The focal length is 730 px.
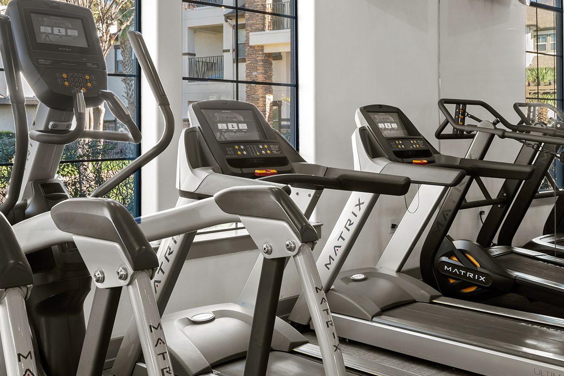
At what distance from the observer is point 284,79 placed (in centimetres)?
497

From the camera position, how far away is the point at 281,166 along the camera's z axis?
332 centimetres

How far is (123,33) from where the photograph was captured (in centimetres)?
406

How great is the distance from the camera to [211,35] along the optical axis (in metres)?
4.57

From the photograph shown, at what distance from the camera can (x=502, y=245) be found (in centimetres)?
515

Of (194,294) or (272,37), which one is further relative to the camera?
(272,37)

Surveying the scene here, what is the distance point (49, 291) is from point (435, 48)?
4.30m

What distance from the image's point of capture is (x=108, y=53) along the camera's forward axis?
13.1 ft

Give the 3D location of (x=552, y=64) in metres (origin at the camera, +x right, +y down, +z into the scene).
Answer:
(1.94, -0.90, 5.37)

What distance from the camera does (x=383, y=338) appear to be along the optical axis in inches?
155

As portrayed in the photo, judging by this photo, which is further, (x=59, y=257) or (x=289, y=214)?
(x=59, y=257)

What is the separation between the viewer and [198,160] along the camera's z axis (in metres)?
3.15

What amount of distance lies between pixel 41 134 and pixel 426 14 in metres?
4.11

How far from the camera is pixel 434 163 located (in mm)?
4387

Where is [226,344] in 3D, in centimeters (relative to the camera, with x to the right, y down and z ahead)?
(-25, 69, 326)

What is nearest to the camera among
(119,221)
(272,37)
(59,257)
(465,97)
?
(119,221)

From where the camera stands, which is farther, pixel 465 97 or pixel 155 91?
pixel 465 97

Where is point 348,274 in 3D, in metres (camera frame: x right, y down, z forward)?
(0.40, 0.53, 4.56)

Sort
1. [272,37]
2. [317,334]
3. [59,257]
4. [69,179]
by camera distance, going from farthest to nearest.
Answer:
1. [272,37]
2. [69,179]
3. [59,257]
4. [317,334]

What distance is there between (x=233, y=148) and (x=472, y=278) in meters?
2.22

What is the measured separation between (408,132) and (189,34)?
4.92ft

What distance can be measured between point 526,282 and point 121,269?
11.5 feet

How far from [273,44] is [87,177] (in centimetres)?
168
